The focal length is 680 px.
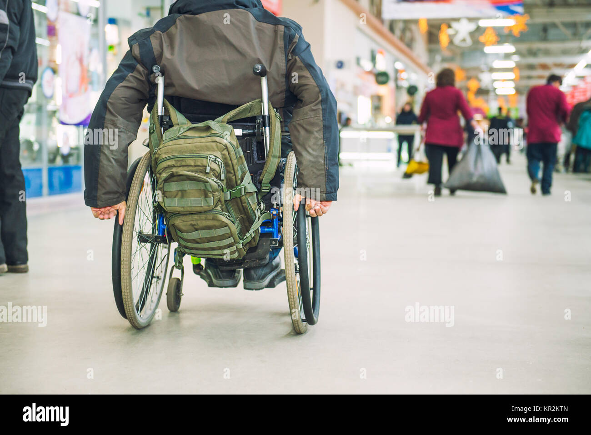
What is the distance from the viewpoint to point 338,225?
595 cm

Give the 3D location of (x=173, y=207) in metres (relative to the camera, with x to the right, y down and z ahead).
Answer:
(-0.41, -0.03, 2.26)

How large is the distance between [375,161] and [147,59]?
62.6 feet

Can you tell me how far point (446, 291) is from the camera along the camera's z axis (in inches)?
134

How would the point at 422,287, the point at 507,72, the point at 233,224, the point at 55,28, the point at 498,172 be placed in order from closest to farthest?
the point at 233,224 → the point at 422,287 → the point at 55,28 → the point at 498,172 → the point at 507,72

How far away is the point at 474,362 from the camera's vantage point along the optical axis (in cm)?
227

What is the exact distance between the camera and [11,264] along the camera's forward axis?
3.69m

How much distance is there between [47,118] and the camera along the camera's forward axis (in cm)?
746

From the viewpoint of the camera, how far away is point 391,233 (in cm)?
546

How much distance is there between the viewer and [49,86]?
24.2 ft

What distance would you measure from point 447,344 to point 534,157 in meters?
7.38

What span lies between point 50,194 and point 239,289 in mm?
4874

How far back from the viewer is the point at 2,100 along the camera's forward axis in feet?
11.3

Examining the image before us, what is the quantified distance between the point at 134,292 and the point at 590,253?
10.6ft

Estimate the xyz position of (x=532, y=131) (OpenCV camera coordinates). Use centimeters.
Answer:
(315, -114, 904)

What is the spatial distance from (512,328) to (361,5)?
1733cm

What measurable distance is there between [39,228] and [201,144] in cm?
374

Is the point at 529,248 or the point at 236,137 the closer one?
the point at 236,137

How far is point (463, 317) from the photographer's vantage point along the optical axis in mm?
2895

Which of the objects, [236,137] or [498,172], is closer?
[236,137]

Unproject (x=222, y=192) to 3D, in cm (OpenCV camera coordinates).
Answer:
(-25, -8, 229)

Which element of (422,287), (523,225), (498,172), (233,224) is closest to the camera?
(233,224)

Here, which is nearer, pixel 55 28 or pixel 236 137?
pixel 236 137
